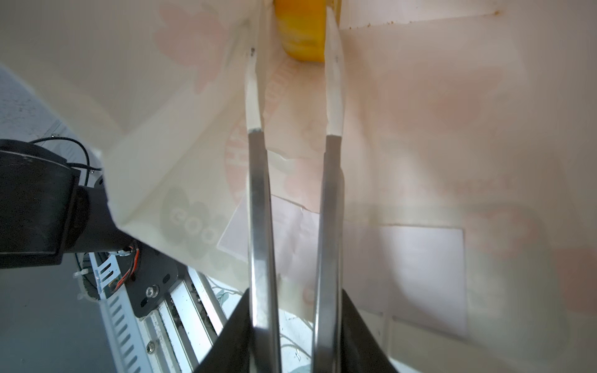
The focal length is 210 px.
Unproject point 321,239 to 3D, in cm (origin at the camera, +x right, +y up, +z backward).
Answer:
(1.0, -2.1, -8.0)

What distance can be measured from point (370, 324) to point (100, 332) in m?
0.307

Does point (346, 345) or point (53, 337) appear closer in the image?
point (346, 345)

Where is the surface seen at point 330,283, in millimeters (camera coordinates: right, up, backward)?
(12, -34, -74)

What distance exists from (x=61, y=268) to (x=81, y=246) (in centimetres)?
16.5

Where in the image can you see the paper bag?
(436,129)

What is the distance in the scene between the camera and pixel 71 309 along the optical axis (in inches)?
10.47

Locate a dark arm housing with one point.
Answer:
(32, 200)

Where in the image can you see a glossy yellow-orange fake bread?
(300,29)

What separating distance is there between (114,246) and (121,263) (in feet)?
0.100

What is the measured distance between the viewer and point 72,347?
0.250 m

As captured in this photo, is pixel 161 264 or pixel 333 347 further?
pixel 161 264

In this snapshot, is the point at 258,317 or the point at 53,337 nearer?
the point at 258,317

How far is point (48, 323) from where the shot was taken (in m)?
0.272

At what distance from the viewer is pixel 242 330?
0.226 feet

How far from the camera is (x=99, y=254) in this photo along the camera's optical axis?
276 mm

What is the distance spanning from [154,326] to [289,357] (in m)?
0.153

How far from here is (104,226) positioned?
0.210 m

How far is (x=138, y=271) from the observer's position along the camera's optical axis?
0.765 feet

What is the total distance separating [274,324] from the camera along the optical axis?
6.9 centimetres

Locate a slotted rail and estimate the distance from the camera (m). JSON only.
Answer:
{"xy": [119, 322], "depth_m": 0.237}
